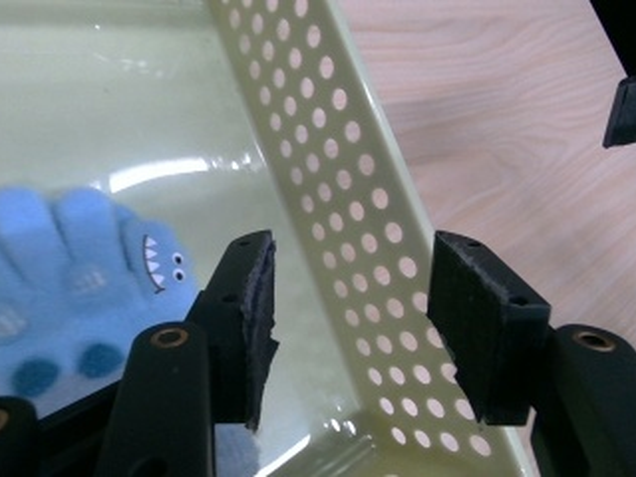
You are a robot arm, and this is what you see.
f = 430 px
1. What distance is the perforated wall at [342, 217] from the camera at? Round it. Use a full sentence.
Along the camera's viewing axis, the perforated wall at [342, 217] is 20 centimeters out.
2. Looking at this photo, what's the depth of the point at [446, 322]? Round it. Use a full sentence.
The estimated depth of the point at [446, 322] from the camera is 9 centimeters.
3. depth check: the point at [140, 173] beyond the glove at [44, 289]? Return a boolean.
True
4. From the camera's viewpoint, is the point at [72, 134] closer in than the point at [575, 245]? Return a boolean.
True
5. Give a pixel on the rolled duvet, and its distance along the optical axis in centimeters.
I don't see any rolled duvet in this image.
